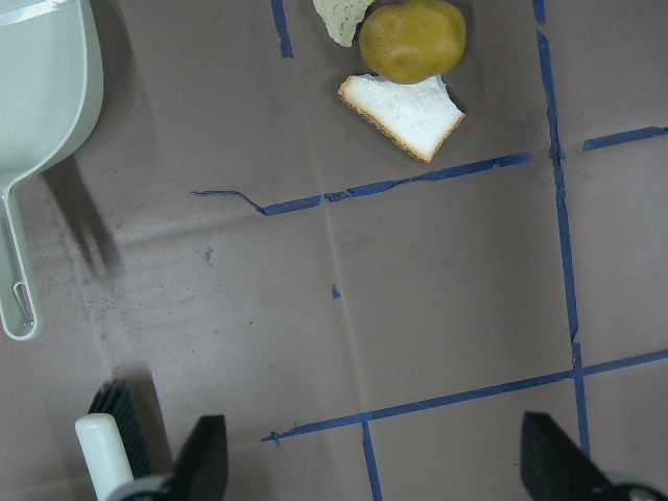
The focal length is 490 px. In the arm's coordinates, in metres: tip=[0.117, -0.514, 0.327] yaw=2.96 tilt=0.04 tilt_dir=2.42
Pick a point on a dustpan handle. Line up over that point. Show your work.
Dustpan handle: pixel (22, 310)
Going straight down, the gripper lands at: (336, 264)
Gap right in the image ≈ -0.270 m
Gap up in the image ≈ -0.020 m
Image right, in the arm's axes = (cos(yaw), sin(yaw)) = (cos(2.96), sin(2.96)) = (-0.984, 0.181)
Image up, in the arm's axes = (-sin(yaw), cos(yaw)) = (-0.181, -0.984)
Move = gap right × image right + gap up × image up = -0.270 × (-0.984, 0.181) + (-0.020) × (-0.181, -0.984) = (0.269, -0.029) m
New position = tip + move = (0.117, -0.514) + (0.269, -0.029) = (0.386, -0.543) m
Length of the move = √(0.269² + (-0.029)²) = 0.271 m
Lined up already (within 0.02 m)? 0.271 ≥ 0.02, so no
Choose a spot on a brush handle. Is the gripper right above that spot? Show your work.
Brush handle: pixel (108, 463)
Going straight down, the gripper lands at: (336, 264)
Gap right in the image ≈ -0.222 m
Gap up in the image ≈ -0.178 m
Image right, in the arm's axes = (cos(yaw), sin(yaw)) = (cos(2.96), sin(2.96)) = (-0.984, 0.181)
Image up, in the arm's axes = (-sin(yaw), cos(yaw)) = (-0.181, -0.984)
Move = gap right × image right + gap up × image up = -0.222 × (-0.984, 0.181) + (-0.178) × (-0.181, -0.984) = (0.251, 0.135) m
New position = tip + move = (0.117, -0.514) + (0.251, 0.135) = (0.368, -0.379) m
Length of the move = √(0.251² + 0.135²) = 0.285 m
Lined up (within 0.02 m)? 0.285 ≥ 0.02, so no
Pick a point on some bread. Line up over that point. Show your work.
Bread: pixel (415, 115)
Going straight down, the gripper lands at: (336, 264)
Gap right in the image ≈ 0.076 m
Gap up in the image ≈ 0.142 m
Image right, in the arm's axes = (cos(yaw), sin(yaw)) = (cos(2.96), sin(2.96)) = (-0.984, 0.181)
Image up, in the arm's axes = (-sin(yaw), cos(yaw)) = (-0.181, -0.984)
Move = gap right × image right + gap up × image up = 0.076 × (-0.984, 0.181) + 0.142 × (-0.181, -0.984) = (-0.100, -0.126) m
New position = tip + move = (0.117, -0.514) + (-0.100, -0.126) = (0.017, -0.640) m
Length of the move = √((-0.100)² + (-0.126)²) = 0.161 m
Lined up already (within 0.02 m)? 0.161 ≥ 0.02, so no
